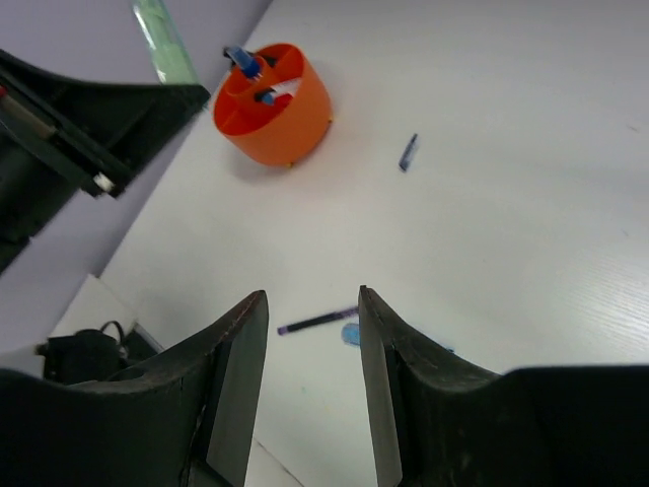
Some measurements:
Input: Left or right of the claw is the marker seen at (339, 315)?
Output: I'd say right.
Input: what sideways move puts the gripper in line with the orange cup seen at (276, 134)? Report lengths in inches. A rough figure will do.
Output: 2in to the left, roughly.
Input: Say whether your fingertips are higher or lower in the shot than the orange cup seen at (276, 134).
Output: In the shot, the fingertips appear lower than the orange cup seen at (276, 134).
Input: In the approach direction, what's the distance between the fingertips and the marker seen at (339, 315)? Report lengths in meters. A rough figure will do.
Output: Estimated 0.14m.
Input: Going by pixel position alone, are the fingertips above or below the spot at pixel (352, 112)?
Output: In the picture, the fingertips are below the spot at pixel (352, 112).
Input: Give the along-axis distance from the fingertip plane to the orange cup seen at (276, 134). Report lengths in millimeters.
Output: Roughly 341mm.
